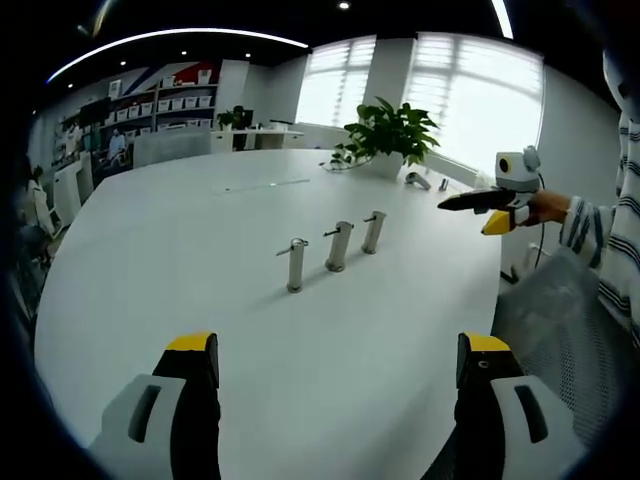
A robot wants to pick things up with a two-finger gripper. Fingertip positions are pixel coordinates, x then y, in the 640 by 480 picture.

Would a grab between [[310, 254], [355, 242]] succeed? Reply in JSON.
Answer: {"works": true}

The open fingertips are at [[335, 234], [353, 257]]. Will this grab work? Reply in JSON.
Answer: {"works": true}

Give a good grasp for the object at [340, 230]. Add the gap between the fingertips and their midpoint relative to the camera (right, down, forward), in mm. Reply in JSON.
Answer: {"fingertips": [[321, 241], [356, 252]], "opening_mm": 46, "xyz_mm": [6, 3, 264]}

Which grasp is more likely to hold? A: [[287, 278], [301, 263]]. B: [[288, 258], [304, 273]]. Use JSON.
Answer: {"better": "B", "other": "finger_hits_object"}

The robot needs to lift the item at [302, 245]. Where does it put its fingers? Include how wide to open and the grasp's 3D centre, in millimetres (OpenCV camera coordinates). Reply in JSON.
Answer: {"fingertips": [[282, 256], [305, 278]], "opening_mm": 42, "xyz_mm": [-42, 23, 218]}

